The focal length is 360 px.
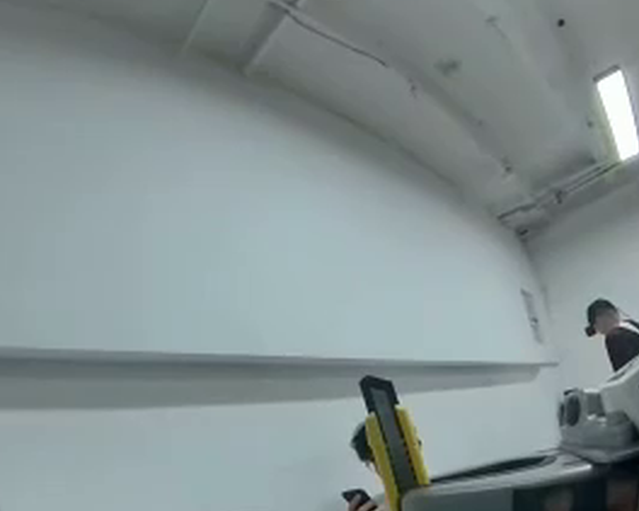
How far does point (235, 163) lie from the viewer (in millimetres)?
1511

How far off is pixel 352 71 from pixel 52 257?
1.944m

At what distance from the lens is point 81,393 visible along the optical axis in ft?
2.771

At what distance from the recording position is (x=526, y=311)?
3.397m

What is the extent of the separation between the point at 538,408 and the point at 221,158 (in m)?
3.387

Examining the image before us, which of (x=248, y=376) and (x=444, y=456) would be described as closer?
(x=248, y=376)

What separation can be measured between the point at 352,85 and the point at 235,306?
5.514ft

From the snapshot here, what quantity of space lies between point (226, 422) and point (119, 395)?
0.384 metres

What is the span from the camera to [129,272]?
0.972 meters

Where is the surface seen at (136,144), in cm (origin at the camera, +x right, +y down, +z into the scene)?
(-63.0, -42.9, 121.9)

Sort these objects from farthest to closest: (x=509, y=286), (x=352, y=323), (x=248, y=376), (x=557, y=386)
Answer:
(x=557, y=386) > (x=509, y=286) > (x=352, y=323) > (x=248, y=376)

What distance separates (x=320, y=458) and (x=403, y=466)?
4.301 ft

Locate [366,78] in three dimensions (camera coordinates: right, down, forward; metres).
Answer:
(0.306, -1.060, 2.231)

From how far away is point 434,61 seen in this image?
93.49 inches

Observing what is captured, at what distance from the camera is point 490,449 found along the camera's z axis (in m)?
2.205

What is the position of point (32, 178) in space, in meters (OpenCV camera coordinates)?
(-0.828, -0.279, 0.895)

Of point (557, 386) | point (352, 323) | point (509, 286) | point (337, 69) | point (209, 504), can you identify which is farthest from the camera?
point (557, 386)

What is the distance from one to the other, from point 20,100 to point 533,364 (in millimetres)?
3856

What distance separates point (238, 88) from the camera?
1808 millimetres

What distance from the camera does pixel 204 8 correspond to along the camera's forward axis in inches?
63.17

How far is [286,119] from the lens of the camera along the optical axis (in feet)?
6.375

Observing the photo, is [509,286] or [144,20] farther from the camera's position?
[509,286]
